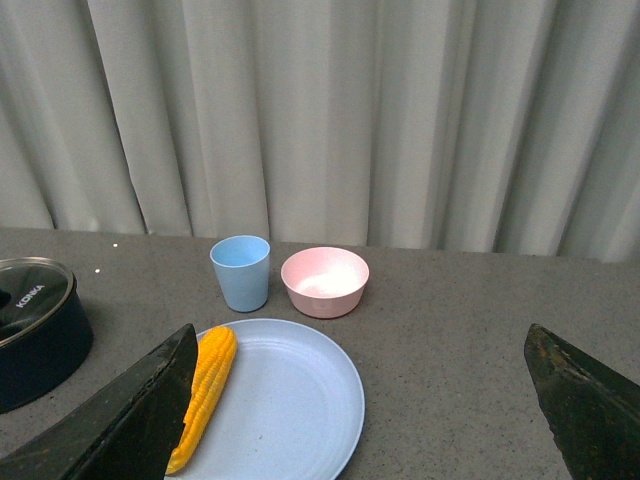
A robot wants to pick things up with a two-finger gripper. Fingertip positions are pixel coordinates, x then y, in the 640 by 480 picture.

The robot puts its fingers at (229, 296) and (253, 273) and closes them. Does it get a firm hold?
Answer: No

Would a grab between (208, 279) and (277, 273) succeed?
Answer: Yes

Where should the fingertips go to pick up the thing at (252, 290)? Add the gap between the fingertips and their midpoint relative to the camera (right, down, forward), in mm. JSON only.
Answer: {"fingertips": [[210, 284], [277, 270]], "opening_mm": 88, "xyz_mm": [-98, 42, 517]}

